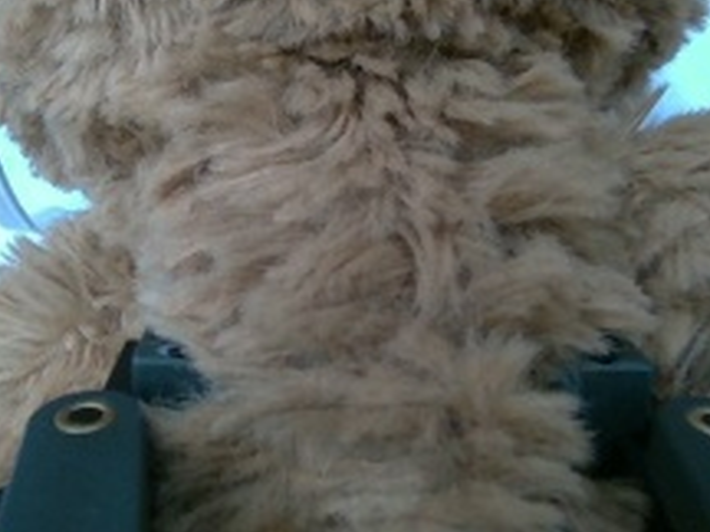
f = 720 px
(1) how far away is the spot at pixel (478, 412) from the camera in this shot
I need it in centimeters. Round it.
Solution: 7 centimetres
(2) Let me know whether the fur located at (350, 182) is farther from the camera than 3 centimetres.
Solution: yep
(3) what is distance of the spot at pixel (412, 517) to the camera
I need it in centimeters. Round it.
Solution: 7 centimetres
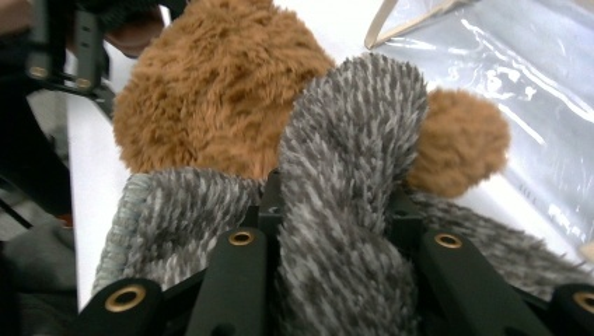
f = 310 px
(4) how far away is the grey cloth located at (350, 189) from the camera in this shot
I need it in centimeters. Round it.
Solution: 8 centimetres
(5) Let me know whether the spot at pixel (587, 200) is farther from the camera than 8.2 centimetres.
Solution: yep
(6) what is distance of the spot at pixel (121, 181) to the camera
I need it in centimeters. Round it.
Solution: 25 centimetres
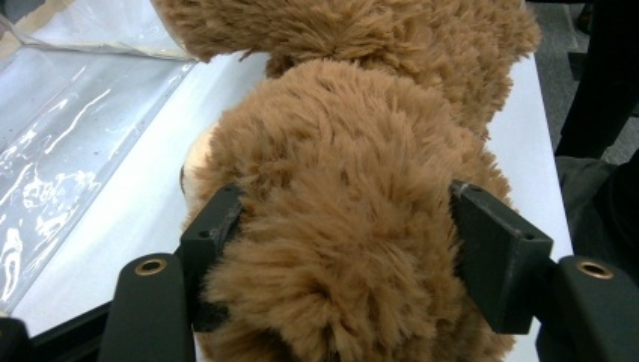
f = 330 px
(7) how far away is the spot at pixel (412, 213) from the camera in this shot
I need it in centimeters. Round it.
Solution: 8 centimetres
(8) Let me know whether the toy located at (354, 150) is farther from the camera than 20 centimetres.
Solution: nope
(9) what is distance of the spot at pixel (112, 113) to the camera
I need it in centimeters. Round it.
Solution: 27 centimetres
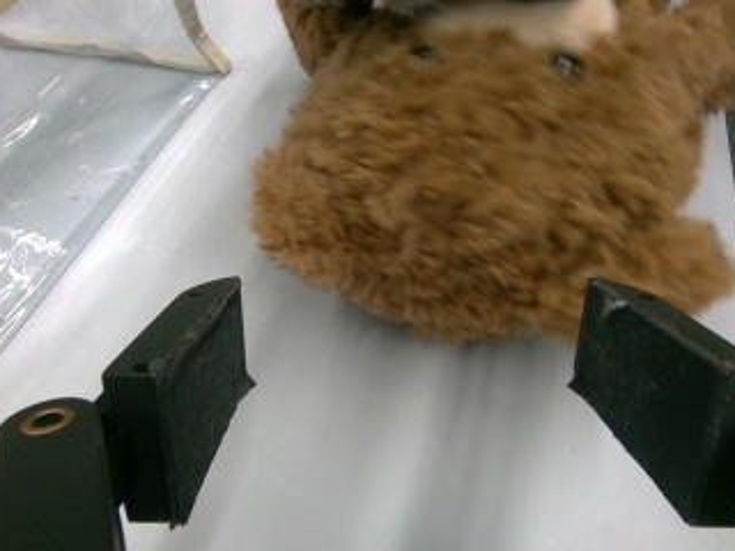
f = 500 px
(10) how far away is the brown teddy bear located at (476, 196) from the camera in this shot
I need it in centimeters. Round it.
Solution: 14 centimetres
(11) Let me know whether the spot at pixel (646, 88) is farther from the camera than 25 centimetres.
Solution: nope
(12) what is distance of the spot at pixel (244, 122) to the camera
I need it in centimeters. Round it.
Solution: 29 centimetres
